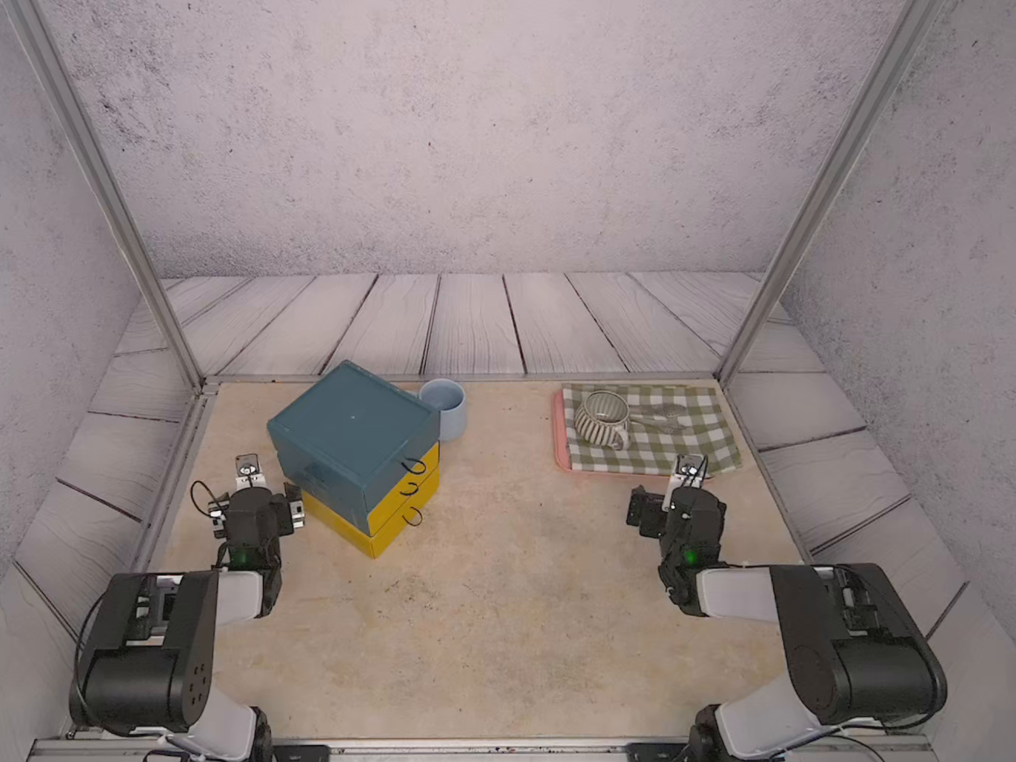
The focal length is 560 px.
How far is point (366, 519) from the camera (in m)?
0.853
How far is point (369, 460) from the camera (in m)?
0.815
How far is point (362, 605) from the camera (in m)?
0.906
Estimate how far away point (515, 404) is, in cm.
119.0
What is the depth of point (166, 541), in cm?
97.7
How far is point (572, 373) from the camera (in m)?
1.274
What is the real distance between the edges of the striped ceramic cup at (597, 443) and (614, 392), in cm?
12.1
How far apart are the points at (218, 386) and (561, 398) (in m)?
0.753
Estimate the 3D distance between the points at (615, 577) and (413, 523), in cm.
35.0
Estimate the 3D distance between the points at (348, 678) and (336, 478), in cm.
30.2
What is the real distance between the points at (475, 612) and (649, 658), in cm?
27.2
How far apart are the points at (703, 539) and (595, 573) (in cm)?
24.5
